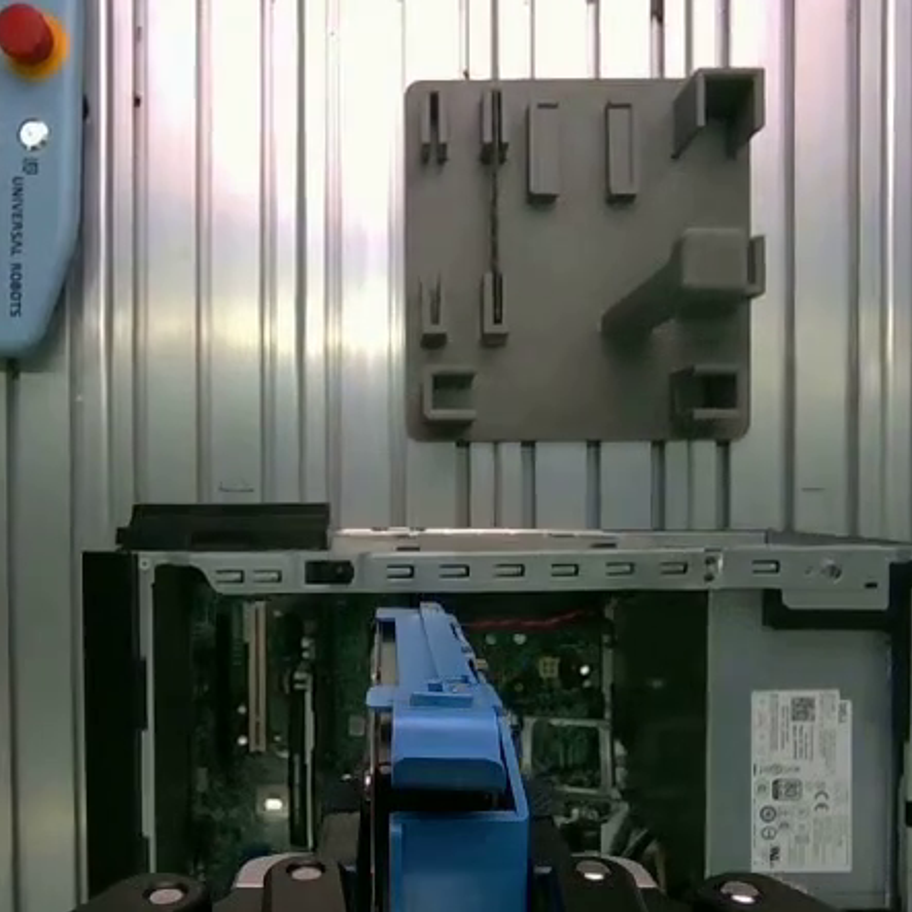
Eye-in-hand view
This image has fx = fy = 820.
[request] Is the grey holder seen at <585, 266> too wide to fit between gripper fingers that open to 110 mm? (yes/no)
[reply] yes
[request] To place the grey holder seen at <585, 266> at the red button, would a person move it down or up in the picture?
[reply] up
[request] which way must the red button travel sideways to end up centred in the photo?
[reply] right
